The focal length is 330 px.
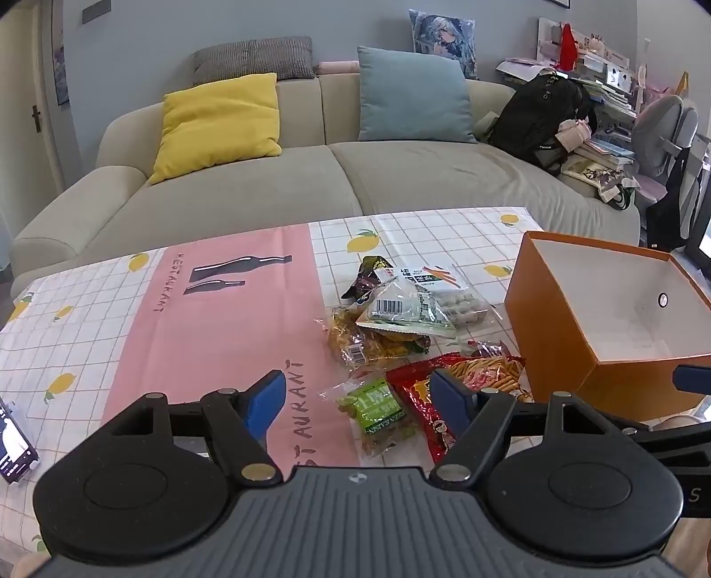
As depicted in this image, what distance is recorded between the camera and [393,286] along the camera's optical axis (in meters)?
0.33

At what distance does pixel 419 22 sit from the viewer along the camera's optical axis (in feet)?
3.42

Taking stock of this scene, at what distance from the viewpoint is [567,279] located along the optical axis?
39.6 centimetres

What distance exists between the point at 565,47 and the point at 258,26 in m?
1.49

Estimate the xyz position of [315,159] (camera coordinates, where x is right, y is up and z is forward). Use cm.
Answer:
(-12.3, 40.9, 92.5)

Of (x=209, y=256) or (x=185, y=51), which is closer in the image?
(x=209, y=256)

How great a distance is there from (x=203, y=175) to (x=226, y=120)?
9.28 inches

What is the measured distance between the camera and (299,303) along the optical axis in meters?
0.44

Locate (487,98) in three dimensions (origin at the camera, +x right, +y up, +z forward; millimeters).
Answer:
(542, 828, 1125)

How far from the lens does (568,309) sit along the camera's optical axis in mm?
256

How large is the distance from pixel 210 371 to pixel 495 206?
69.4 centimetres

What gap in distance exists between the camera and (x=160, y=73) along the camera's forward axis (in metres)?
1.00

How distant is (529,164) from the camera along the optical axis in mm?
957

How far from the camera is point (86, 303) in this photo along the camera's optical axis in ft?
1.46

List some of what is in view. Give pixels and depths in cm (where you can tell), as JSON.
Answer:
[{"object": "pale green bag", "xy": [404, 306], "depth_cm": 31.7}, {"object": "yellow-brown packet", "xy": [368, 344], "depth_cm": 34.5}, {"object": "phone", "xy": [13, 439]}, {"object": "orange box", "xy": [551, 329], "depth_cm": 28.8}, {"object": "dark wrapper", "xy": [368, 276]}, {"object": "pink panel", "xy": [213, 311], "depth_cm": 43.1}]

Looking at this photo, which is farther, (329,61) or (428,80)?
(329,61)

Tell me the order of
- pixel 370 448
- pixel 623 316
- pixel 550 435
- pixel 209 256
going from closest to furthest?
pixel 550 435 < pixel 370 448 < pixel 623 316 < pixel 209 256

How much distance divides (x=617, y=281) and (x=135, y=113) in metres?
1.61
